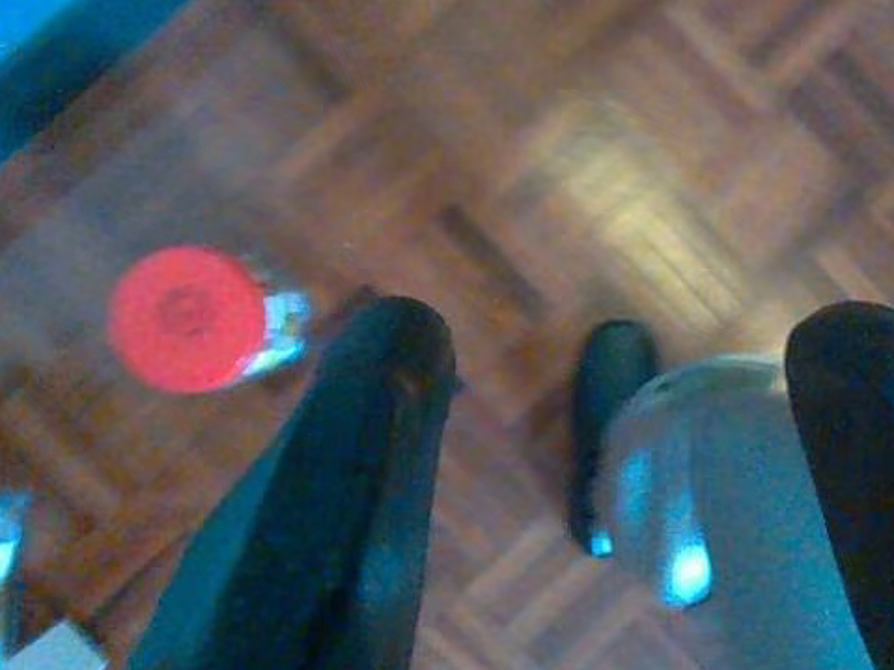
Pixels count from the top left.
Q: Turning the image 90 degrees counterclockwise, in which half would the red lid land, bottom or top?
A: bottom
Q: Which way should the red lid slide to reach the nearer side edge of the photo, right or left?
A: left
